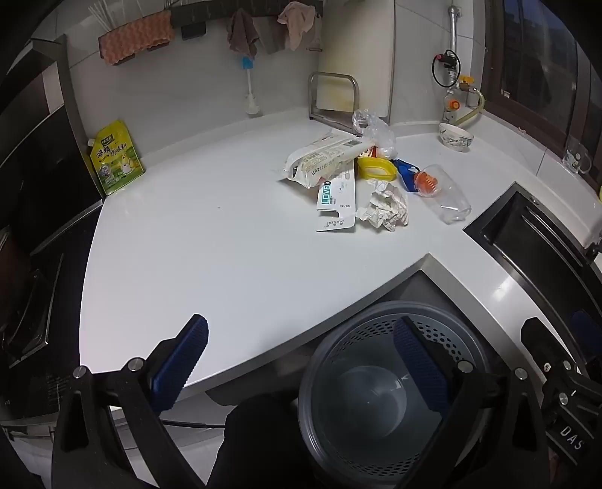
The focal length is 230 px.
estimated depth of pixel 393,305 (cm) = 29.3
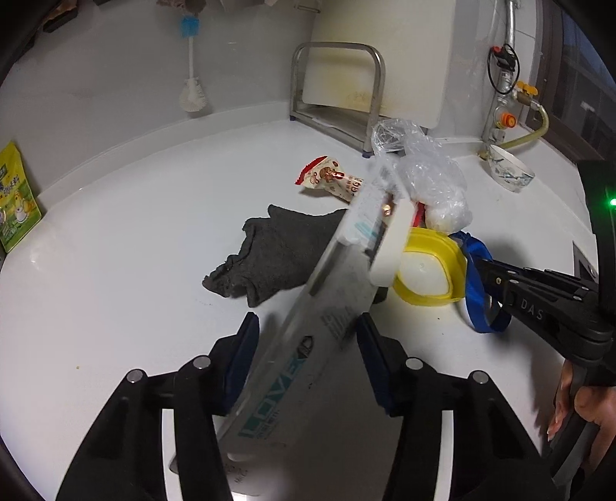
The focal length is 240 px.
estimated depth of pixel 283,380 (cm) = 9.1
